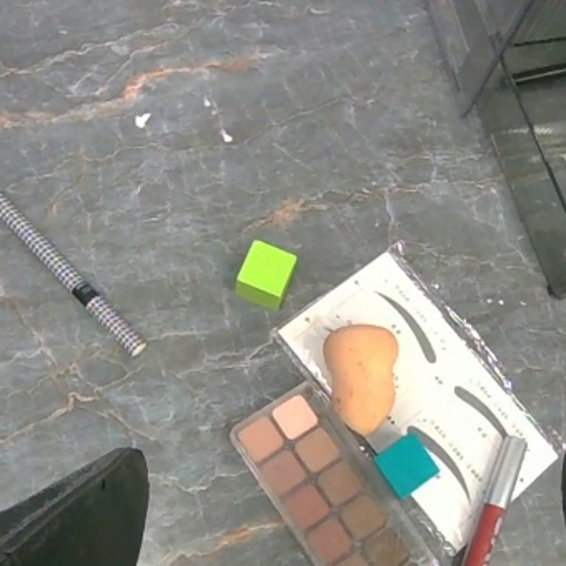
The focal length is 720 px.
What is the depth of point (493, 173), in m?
0.443
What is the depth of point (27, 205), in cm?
38.0
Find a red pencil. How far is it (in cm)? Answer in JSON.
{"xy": [508, 458], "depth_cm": 38.5}
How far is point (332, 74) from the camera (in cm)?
43.7
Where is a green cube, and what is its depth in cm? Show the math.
Location: (263, 278)
Opposite edges: (254, 302), (276, 247)
Apparent size = sqrt((276 - 254)**2 + (302 - 247)**2) = 59 px
Actual size ~ 3.1 cm
Depth = focal length * actual size / apparent size = 720 * 3.1 / 59 = 37.8 cm
